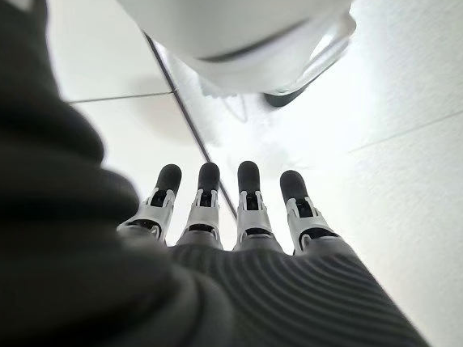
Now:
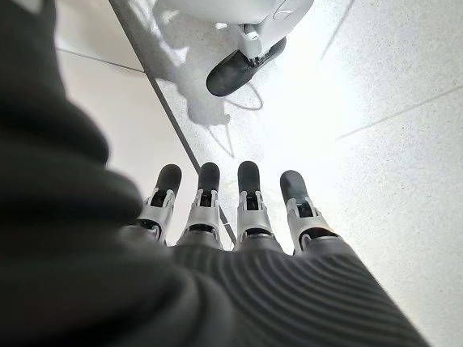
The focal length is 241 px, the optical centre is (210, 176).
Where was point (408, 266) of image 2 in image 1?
[407, 269]
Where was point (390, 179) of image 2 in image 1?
[396, 191]
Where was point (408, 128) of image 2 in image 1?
[416, 145]
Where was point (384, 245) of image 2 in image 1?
[386, 249]
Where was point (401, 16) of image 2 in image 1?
[418, 38]
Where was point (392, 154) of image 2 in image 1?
[399, 168]
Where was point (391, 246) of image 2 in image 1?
[392, 251]
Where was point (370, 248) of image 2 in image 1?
[372, 252]
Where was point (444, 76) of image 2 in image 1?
[456, 97]
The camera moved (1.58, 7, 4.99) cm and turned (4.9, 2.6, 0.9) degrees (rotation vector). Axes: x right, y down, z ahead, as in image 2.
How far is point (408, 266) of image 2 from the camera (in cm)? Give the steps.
In image 1: (407, 269)
Lens distortion: small
Without the rotation = (407, 269) rotated by (-4.9, -2.6, -0.9) degrees = (398, 287)
Shift in y = 287 - 266 = 21 px
Pixels from centre = 287 - 176 = 111 px
Depth = (focal length * move down - pixels from centre * move ahead) / shift = (241 * 7 - 111 * 4.99) / 21 = (1687 - 553.89) / 21 = 1133.11 / 21 = 54.0 cm
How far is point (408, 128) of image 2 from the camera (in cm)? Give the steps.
In image 1: (416, 145)
Lens distortion: small
Without the rotation = (416, 145) rotated by (-4.9, -2.6, -0.9) degrees = (396, 164)
Shift in y = 164 - 128 = 36 px
Pixels from centre = 164 - 176 = -12 px
Depth = (focal length * move down - pixels from centre * move ahead) / shift = (241 * 7 - (-12) * 4.99) / 36 = (1687 - (-59.88)) / 36 = 1746.88 / 36 = 48.5 cm
